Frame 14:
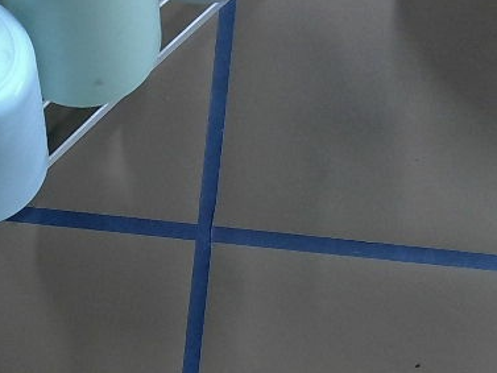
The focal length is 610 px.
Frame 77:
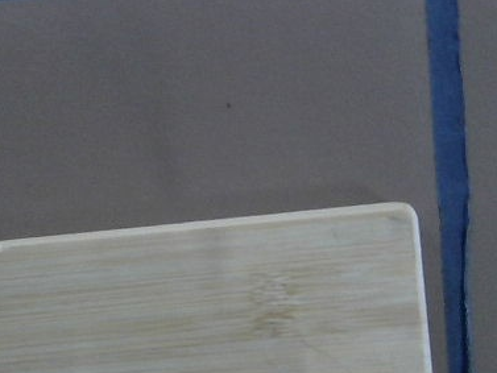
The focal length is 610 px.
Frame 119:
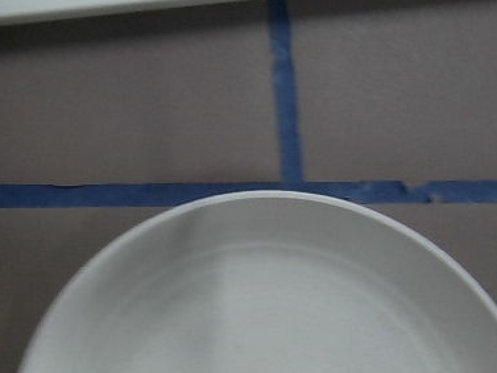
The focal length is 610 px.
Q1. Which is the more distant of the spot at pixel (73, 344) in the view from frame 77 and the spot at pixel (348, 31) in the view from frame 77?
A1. the spot at pixel (348, 31) in the view from frame 77

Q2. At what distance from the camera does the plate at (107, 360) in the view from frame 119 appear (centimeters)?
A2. 23.6 cm

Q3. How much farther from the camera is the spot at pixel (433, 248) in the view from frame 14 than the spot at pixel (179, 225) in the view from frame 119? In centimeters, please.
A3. 13.5 cm

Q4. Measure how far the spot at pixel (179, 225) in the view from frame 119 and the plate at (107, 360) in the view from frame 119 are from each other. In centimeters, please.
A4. 6.1 cm

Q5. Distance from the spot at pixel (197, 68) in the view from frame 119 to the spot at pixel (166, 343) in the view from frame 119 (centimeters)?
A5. 12.1 cm

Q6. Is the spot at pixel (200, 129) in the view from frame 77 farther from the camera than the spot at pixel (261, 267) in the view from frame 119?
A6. no

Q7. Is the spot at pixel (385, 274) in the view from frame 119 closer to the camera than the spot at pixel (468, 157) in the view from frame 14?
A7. yes

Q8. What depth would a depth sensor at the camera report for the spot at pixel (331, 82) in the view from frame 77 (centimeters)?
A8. 18.8 cm

